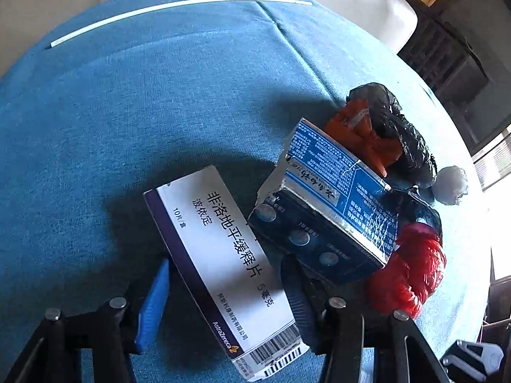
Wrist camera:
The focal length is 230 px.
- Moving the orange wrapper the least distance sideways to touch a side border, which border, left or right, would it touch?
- right
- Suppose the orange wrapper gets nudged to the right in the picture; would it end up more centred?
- no
